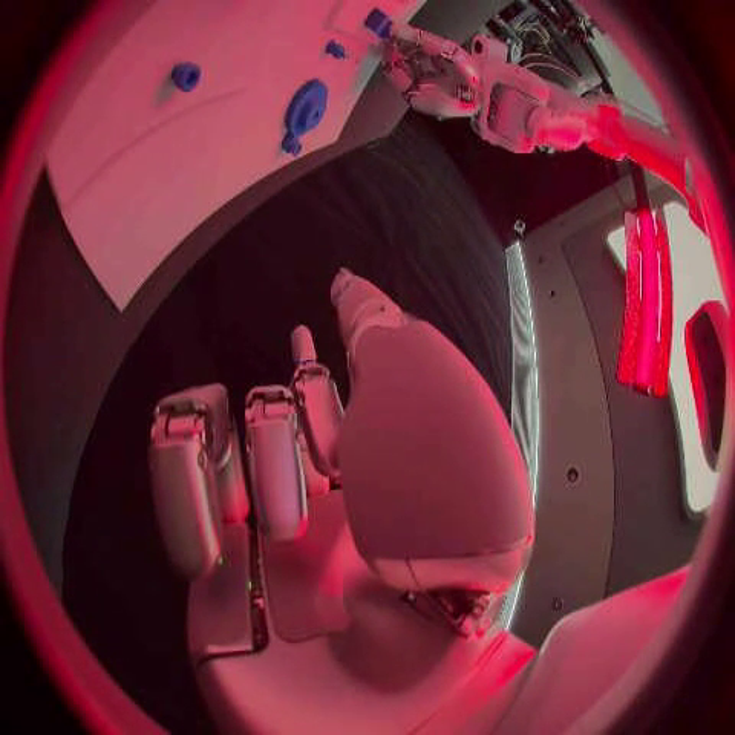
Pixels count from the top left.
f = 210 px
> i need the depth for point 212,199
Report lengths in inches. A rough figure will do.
Close to 6 inches.
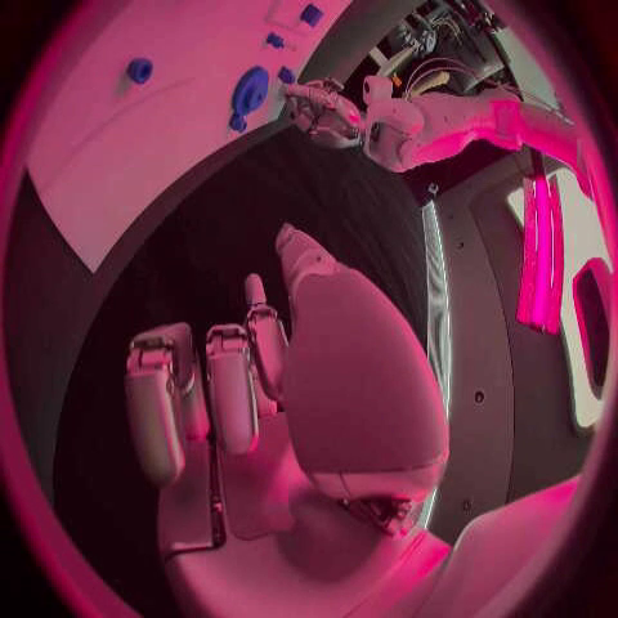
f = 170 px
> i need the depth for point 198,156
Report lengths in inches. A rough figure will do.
Close to 7 inches.
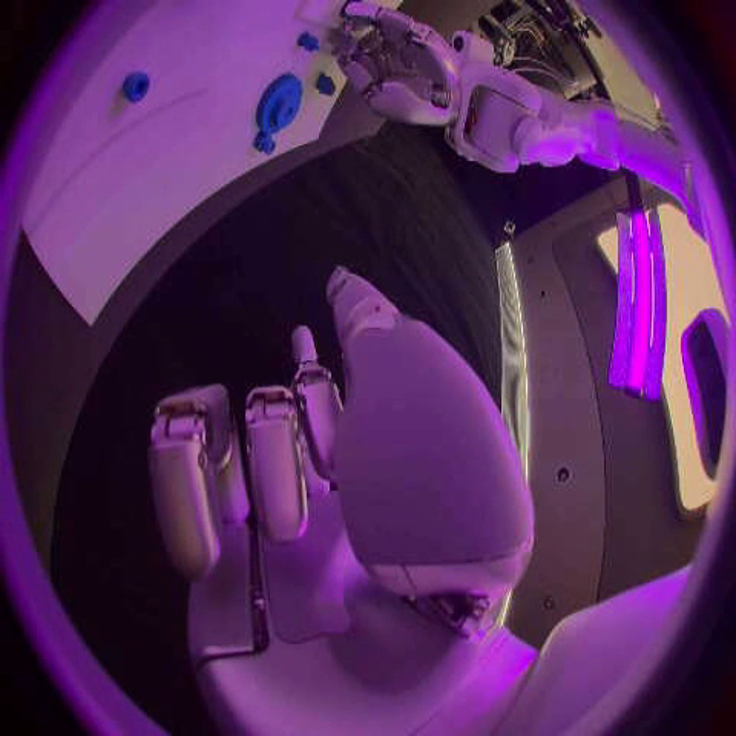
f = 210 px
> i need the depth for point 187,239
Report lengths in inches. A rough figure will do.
Close to 7 inches.
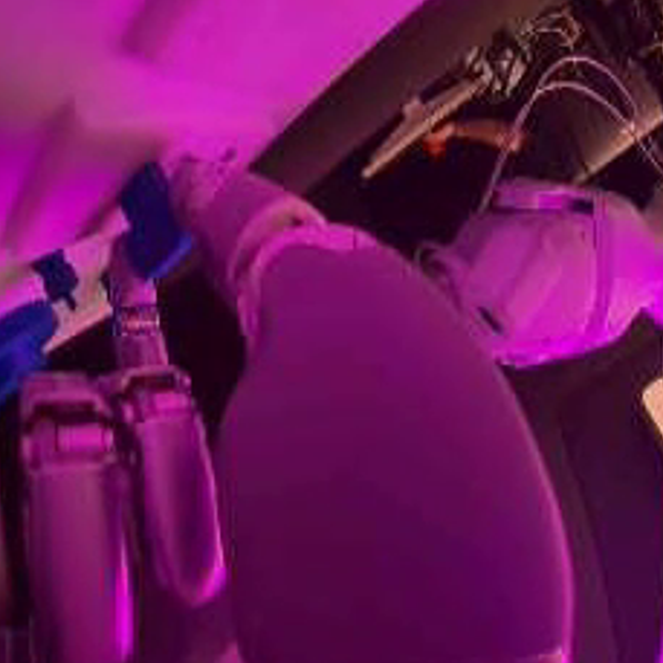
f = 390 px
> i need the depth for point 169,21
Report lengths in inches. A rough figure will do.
Close to 3 inches.
